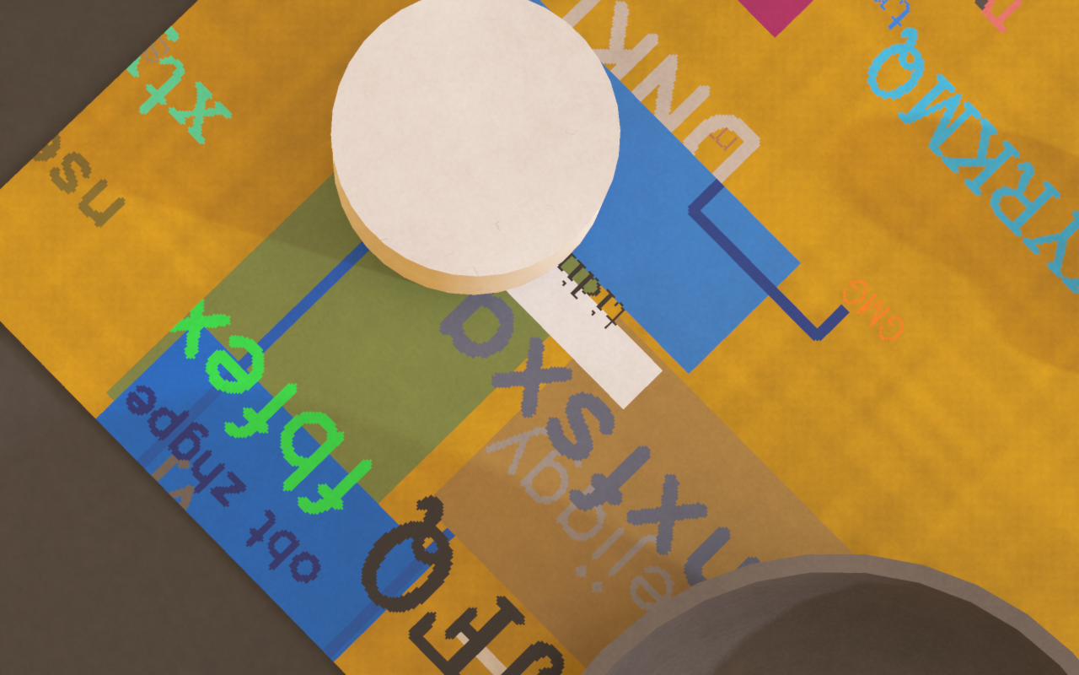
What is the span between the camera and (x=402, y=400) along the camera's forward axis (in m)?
0.661

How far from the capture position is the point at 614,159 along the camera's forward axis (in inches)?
25.18

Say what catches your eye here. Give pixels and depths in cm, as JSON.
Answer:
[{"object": "cylinder", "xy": [474, 143], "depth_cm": 63.9}]

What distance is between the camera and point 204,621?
0.658m

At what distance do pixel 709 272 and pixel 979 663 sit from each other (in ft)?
0.274

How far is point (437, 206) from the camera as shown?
2.091 feet

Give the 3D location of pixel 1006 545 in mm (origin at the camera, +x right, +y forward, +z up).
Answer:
(81, 663, -36)

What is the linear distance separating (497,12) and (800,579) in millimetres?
108

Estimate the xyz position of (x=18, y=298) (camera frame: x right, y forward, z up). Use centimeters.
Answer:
(-9.0, 66.0, 0.7)

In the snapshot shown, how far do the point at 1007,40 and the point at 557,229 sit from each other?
93 mm

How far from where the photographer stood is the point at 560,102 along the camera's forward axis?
2.100 feet

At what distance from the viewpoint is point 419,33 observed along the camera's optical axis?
0.640 meters

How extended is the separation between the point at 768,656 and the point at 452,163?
0.099 m

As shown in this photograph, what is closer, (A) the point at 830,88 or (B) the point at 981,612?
(B) the point at 981,612

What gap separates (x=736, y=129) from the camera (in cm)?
66.9

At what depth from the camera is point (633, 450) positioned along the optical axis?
0.662 metres
